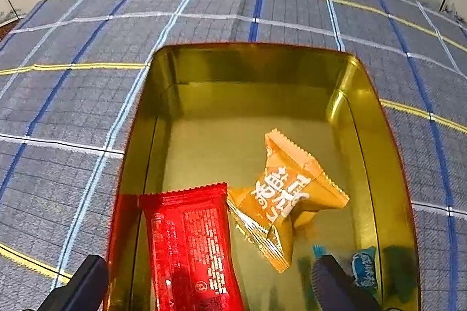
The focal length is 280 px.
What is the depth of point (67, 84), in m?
0.279
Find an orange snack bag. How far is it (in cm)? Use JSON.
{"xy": [293, 187], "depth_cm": 15.5}
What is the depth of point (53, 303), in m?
0.073
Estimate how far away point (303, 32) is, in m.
0.296
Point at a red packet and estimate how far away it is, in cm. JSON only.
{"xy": [200, 309], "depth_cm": 15.9}
